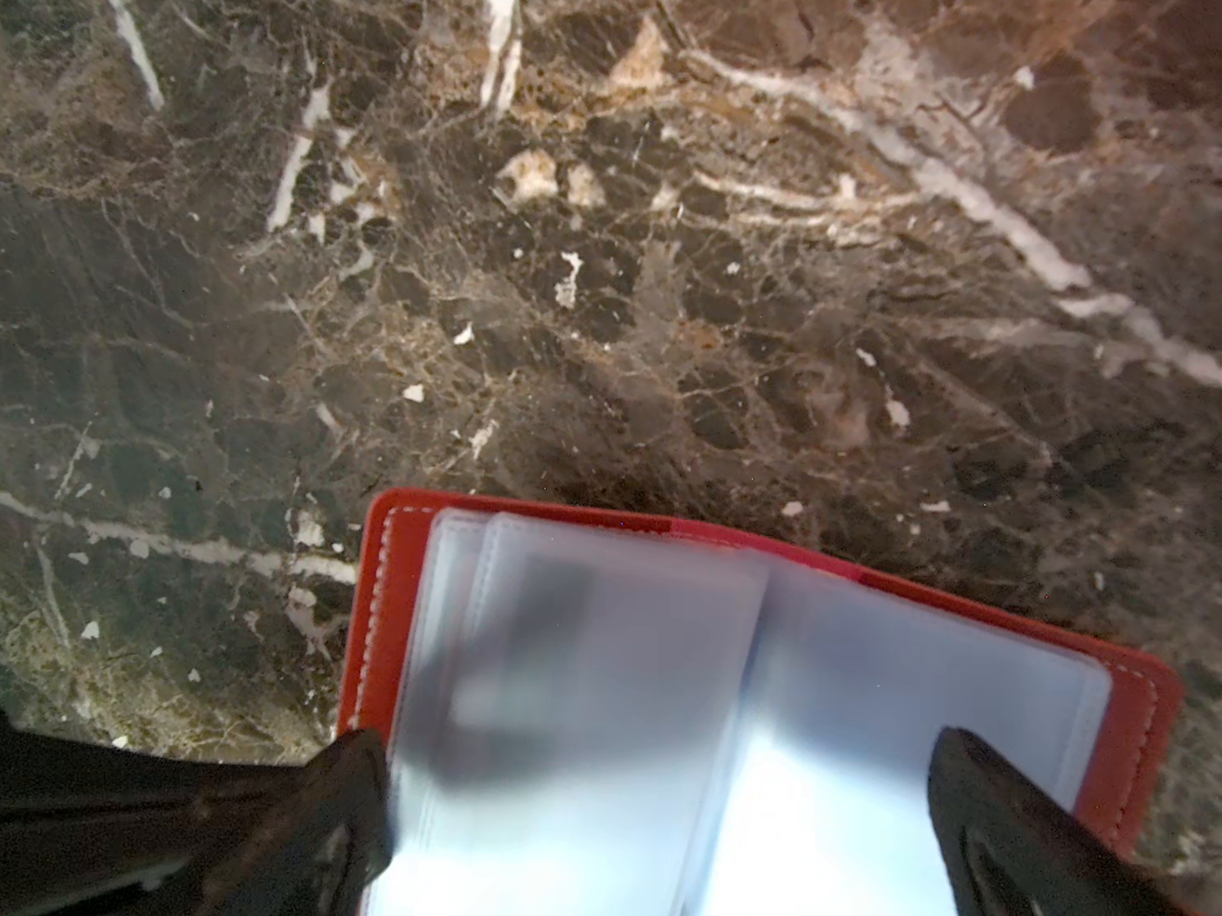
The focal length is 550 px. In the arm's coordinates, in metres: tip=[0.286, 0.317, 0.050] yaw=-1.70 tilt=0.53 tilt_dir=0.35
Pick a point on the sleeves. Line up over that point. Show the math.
Sleeves: pixel (851, 684)
Where the gripper would land: (669, 723)
Offset right in the image ≈ 0.034 m
Offset up in the image ≈ 0.006 m
Image right, in the arm's axes = (cos(yaw), sin(yaw)) = (cos(-1.70), sin(-1.70)) = (-0.129, -0.992)
Image up, in the arm's axes = (-sin(yaw), cos(yaw)) = (0.992, -0.129)
Move = offset right × image right + offset up × image up = 0.034 × (-0.129, -0.992) + 0.006 × (0.992, -0.129) = (0.002, -0.035) m
Target = tip + move = (0.286, 0.317) + (0.002, -0.035) = (0.288, 0.282) m
Distance to move = √(0.002² + (-0.035)²) = 0.035 m
Lined up already (within 0.02 m)? 0.035 ≥ 0.02, so no
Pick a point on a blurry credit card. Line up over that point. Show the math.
Blurry credit card: pixel (528, 668)
Where the gripper would land: (669, 723)
Offset right in the image ≈ -0.024 m
Offset up in the image ≈ 0.012 m
Image right, in the arm's axes = (cos(yaw), sin(yaw)) = (cos(-1.70), sin(-1.70)) = (-0.129, -0.992)
Image up, in the arm's axes = (-sin(yaw), cos(yaw)) = (0.992, -0.129)
Move = offset right × image right + offset up × image up = -0.024 × (-0.129, -0.992) + 0.012 × (0.992, -0.129) = (0.015, 0.022) m
Target = tip + move = (0.286, 0.317) + (0.015, 0.022) = (0.301, 0.339) m
Distance to move = √(0.015² + 0.022²) = 0.027 m
Lined up already (within 0.02 m)? 0.027 ≥ 0.02, so no
